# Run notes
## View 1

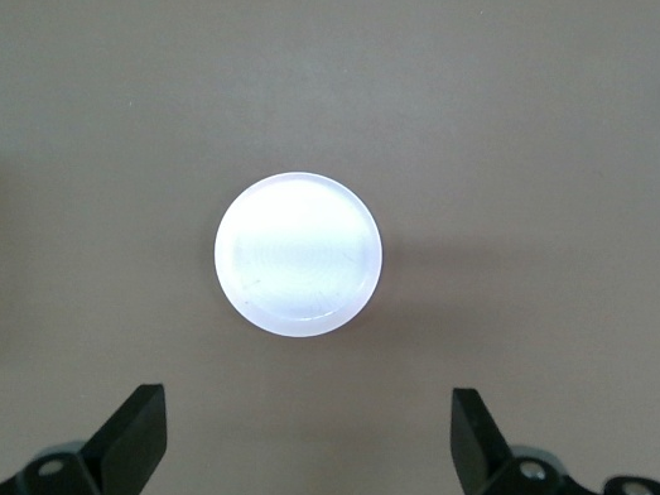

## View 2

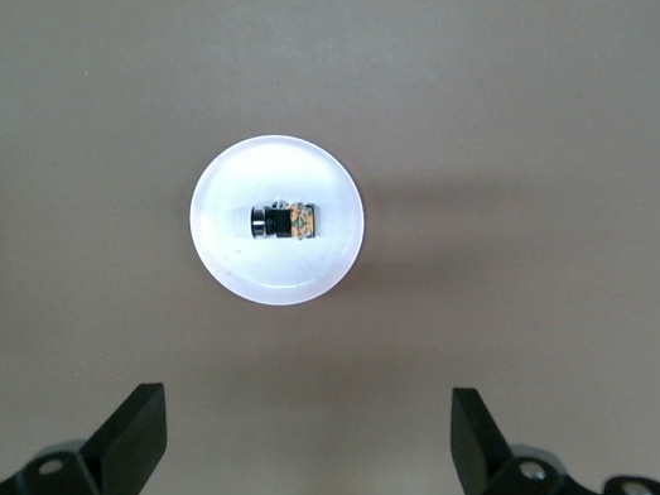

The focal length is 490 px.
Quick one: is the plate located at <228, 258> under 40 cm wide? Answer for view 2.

Yes.

